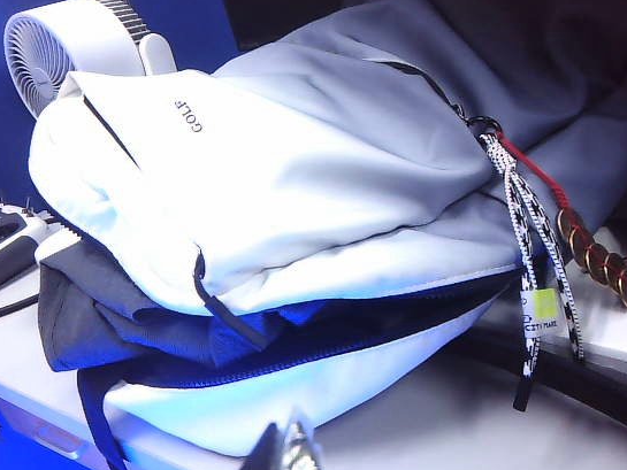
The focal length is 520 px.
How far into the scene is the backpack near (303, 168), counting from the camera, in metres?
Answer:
About 0.314 m.
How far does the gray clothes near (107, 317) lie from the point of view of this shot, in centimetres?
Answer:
The camera is 35.7 cm from the gray clothes near (107, 317).
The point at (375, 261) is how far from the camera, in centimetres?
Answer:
Close to 29.1 cm.
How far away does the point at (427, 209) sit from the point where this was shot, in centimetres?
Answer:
I'd estimate 32.2 cm.
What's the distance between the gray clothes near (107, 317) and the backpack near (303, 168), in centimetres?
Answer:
Best guess: 16.8 cm.
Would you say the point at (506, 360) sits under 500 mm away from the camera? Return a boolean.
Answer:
true
